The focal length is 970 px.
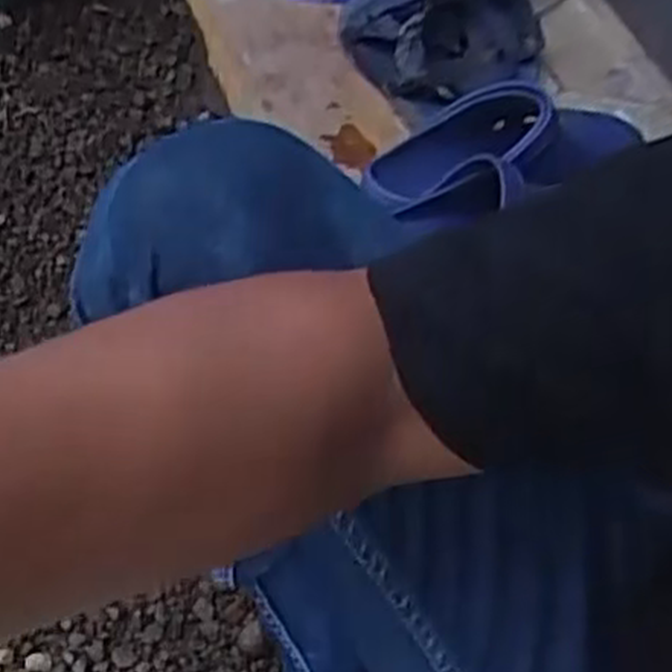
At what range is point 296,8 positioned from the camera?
114.2 centimetres

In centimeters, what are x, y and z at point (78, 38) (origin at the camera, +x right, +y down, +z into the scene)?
(-32.1, -36.3, 121.0)

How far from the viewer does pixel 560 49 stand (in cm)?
110.0

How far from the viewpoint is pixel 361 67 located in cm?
104.6

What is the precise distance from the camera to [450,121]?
93.0cm

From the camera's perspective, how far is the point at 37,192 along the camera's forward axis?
3.310ft

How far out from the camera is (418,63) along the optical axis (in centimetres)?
96.7

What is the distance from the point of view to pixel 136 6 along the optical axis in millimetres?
1255

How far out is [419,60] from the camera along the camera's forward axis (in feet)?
3.167

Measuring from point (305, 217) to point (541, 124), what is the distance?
1.738 ft

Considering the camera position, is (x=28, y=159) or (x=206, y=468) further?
(x=28, y=159)

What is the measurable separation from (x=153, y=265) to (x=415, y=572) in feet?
0.545

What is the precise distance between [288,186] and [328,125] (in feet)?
2.036

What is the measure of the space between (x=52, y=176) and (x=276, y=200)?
0.715 m

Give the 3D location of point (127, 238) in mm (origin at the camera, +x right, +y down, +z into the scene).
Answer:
(-83, -38, 379)

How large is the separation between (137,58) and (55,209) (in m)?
0.276

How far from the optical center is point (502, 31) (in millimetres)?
1044

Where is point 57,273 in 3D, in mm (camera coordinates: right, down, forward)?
(-275, -61, 937)

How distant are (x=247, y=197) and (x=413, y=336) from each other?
0.434 ft
